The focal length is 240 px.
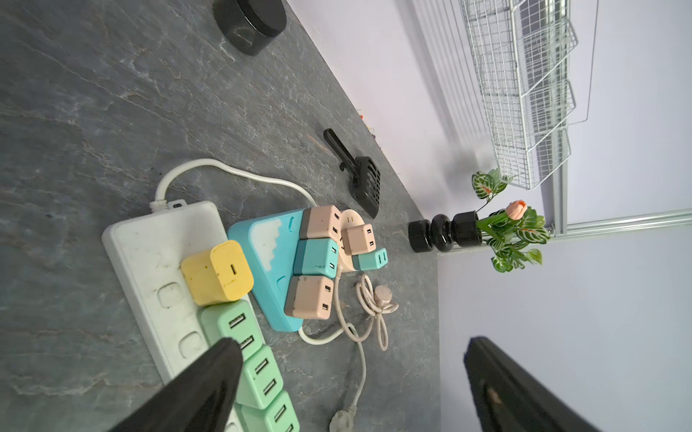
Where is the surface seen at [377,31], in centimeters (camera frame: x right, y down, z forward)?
(5.6, -33.0, 47.0)

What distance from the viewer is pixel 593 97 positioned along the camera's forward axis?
48.8 centimetres

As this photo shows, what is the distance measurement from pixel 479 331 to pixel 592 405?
0.269 m

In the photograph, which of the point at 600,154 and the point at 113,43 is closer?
the point at 113,43

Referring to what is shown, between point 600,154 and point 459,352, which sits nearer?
point 600,154

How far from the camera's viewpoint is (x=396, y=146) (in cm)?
66.8

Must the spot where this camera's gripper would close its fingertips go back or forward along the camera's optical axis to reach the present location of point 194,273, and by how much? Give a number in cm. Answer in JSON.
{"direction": "forward", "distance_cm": 9.3}

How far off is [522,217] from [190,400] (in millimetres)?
664

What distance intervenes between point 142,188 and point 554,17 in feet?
1.997

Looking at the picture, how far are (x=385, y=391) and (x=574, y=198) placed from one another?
71.1 cm

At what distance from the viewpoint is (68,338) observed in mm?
165

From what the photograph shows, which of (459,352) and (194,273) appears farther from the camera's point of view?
(459,352)

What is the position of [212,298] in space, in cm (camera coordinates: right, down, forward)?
(-10.5, 6.2, 18.6)

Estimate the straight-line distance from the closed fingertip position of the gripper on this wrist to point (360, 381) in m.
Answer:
0.379

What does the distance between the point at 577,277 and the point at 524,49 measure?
0.655 meters

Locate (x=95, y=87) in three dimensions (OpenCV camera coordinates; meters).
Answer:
(-0.208, -0.096, 0.198)

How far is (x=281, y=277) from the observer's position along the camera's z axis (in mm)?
267

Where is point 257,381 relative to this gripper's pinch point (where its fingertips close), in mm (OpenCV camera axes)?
(-71, 72, 93)

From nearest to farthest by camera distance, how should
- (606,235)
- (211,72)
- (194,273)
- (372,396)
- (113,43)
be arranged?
(194,273) < (113,43) < (211,72) < (372,396) < (606,235)

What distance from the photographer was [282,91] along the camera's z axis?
379 mm

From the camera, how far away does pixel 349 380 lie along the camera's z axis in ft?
1.264

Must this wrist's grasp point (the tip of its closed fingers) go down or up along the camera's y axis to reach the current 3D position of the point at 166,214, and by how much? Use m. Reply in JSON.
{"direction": "up", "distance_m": 0.049}

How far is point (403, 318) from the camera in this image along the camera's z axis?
1.924 ft

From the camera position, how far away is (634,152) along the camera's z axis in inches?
22.17

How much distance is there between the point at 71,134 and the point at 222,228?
0.123 m

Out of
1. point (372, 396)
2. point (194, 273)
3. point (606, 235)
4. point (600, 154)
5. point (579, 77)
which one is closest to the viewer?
point (194, 273)

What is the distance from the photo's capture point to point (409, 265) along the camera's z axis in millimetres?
679
